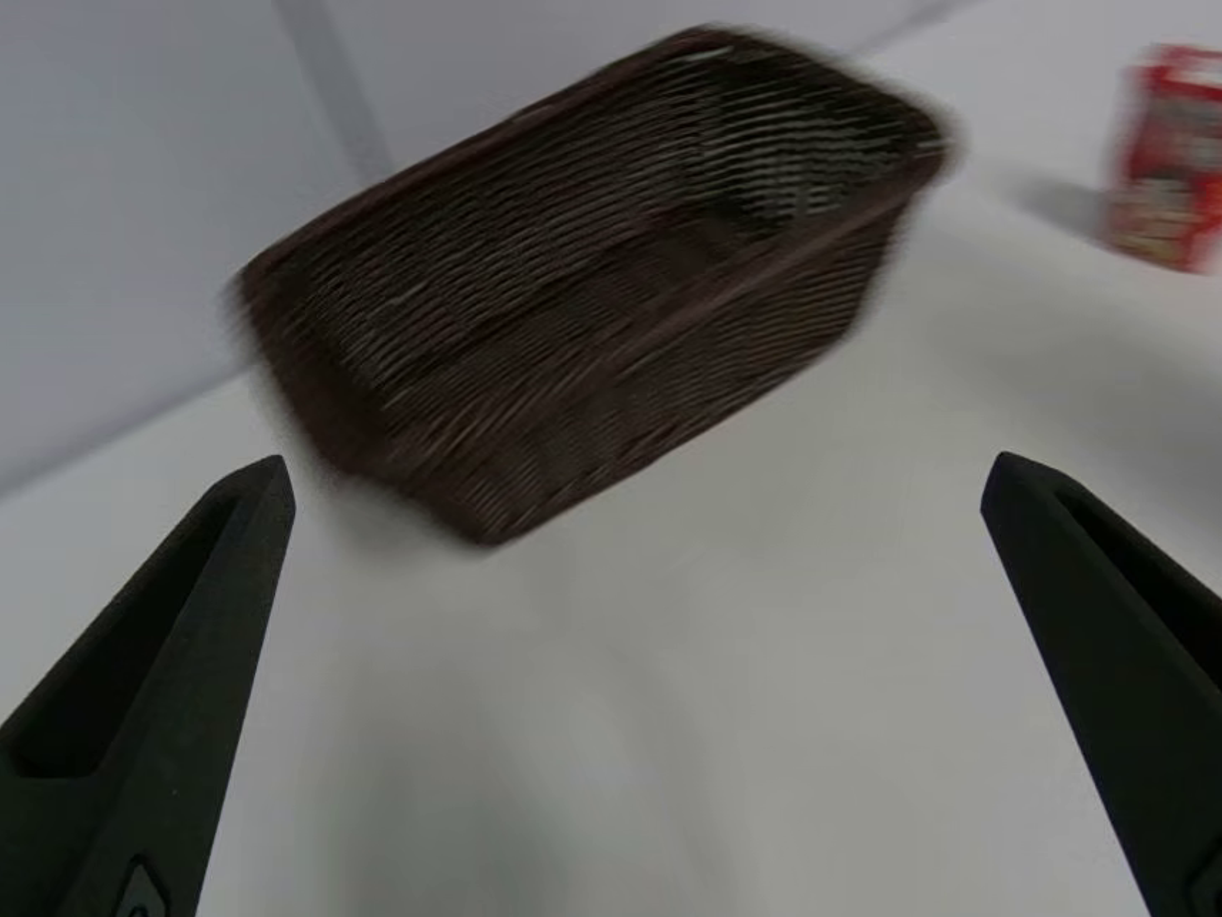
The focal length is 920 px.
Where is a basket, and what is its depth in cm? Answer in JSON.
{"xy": [582, 285], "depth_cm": 52.7}
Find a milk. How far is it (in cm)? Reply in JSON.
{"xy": [1187, 157], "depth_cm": 39.3}
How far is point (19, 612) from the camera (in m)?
0.493
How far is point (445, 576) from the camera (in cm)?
42.5
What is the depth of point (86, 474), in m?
0.561
